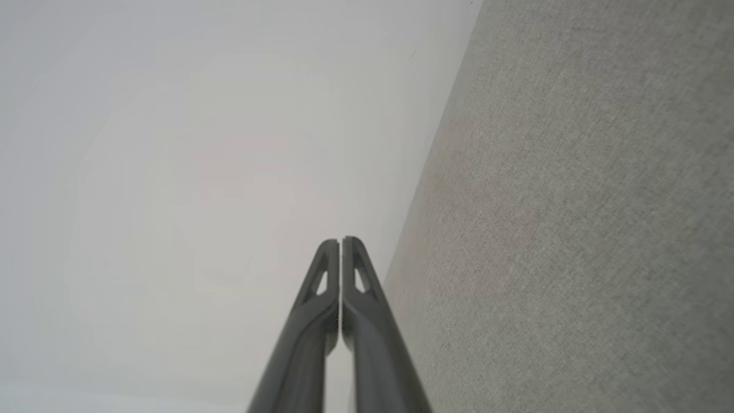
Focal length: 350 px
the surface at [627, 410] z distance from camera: 15.0 centimeters
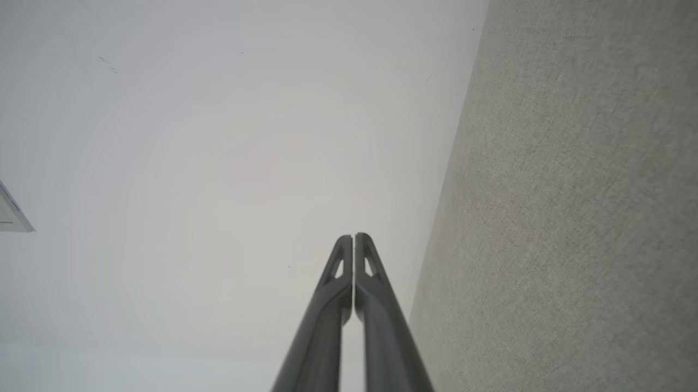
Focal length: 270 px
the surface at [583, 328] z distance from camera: 15.0 centimeters
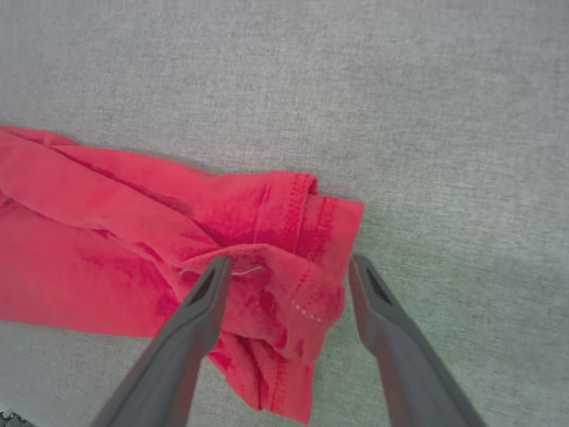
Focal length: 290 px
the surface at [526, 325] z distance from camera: 11.6 centimeters
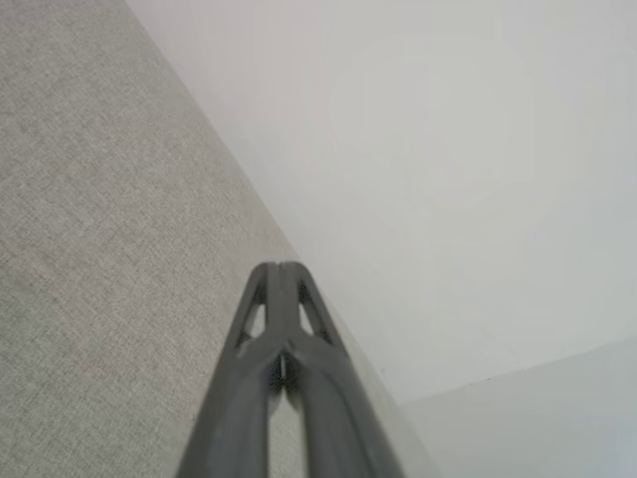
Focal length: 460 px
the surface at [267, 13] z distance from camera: 51.1 centimeters
